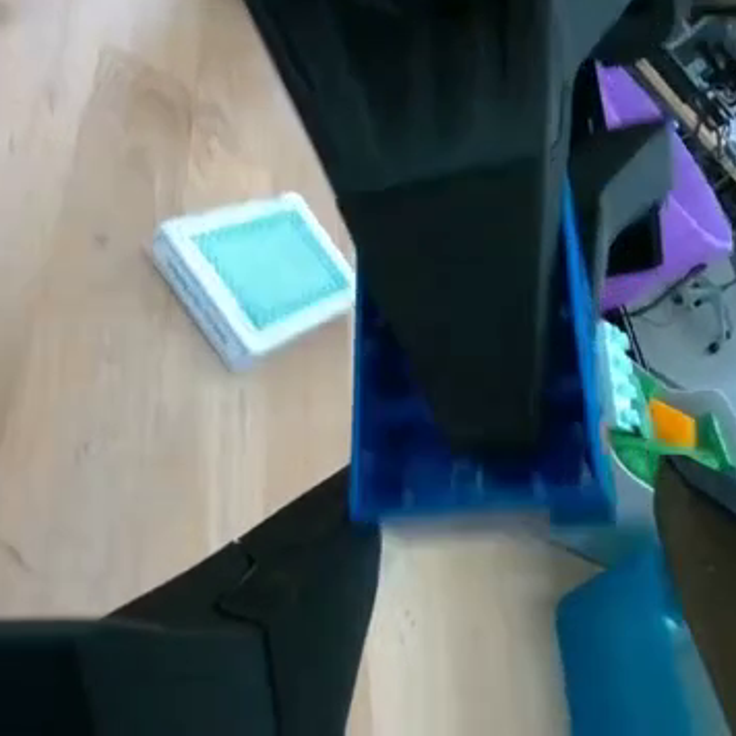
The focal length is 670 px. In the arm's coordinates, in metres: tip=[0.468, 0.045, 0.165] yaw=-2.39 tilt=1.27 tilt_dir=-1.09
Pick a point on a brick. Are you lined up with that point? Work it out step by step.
Brick: at (426, 480)
Where the gripper would land if it went straight down: (126, 731)
Offset right in the picture ≈ -0.022 m (measured parallel to the ground, though from here the point appears right of the landing spot)
Offset up in the picture ≈ -0.013 m (measured parallel to the ground, though from here the point appears above the landing spot)
Picture right, in the arm's axes = (cos(yaw), sin(yaw)) = (cos(-2.39), sin(-2.39)) = (-0.731, -0.683)
Picture up, in the arm's axes = (-sin(yaw), cos(yaw)) = (0.683, -0.731)
Move = offset right · picture right + offset up · picture up = -0.022 · (-0.731, -0.683) + (-0.013) · (0.683, -0.731) = (0.007, 0.025) m
New position = tip + move = (0.468, 0.045) + (0.007, 0.025) = (0.475, 0.070) m
Length of the move = √(0.007² + 0.025²) = 0.026 m
Lined up (within 0.02 m)? 0.026 ≥ 0.02, so no
